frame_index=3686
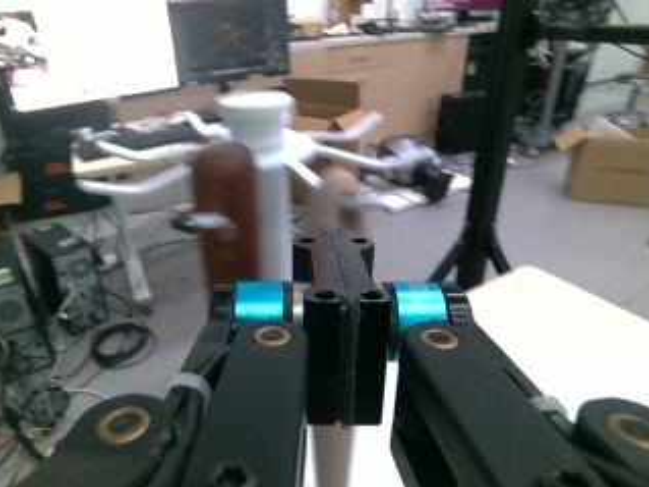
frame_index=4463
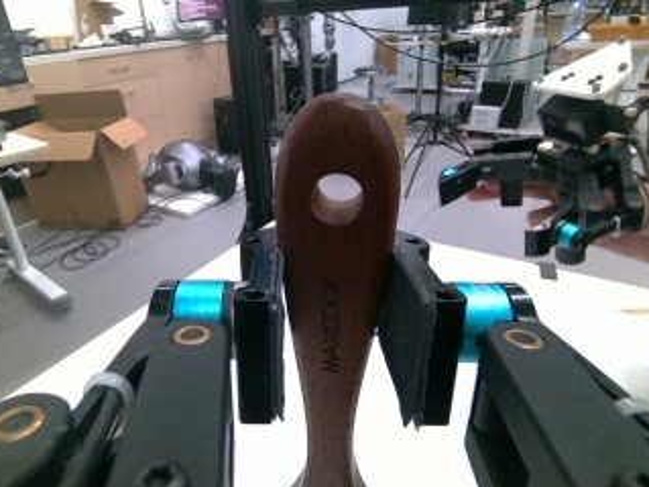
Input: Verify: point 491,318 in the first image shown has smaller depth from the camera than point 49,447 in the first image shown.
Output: yes
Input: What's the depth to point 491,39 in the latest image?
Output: 3.651 m
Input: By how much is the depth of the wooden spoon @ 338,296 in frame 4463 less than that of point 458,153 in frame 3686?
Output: 3.291 m
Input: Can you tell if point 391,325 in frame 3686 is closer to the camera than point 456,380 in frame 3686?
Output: no
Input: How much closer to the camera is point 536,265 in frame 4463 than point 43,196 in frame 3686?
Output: 1.752 m
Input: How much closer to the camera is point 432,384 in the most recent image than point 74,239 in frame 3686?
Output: 1.487 m
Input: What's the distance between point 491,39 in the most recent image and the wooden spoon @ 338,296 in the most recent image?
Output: 4.137 m
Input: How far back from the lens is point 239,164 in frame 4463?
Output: 2.942 m
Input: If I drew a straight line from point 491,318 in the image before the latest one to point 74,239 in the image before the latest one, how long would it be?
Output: 1.466 m
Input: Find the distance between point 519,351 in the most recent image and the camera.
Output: 0.070 m
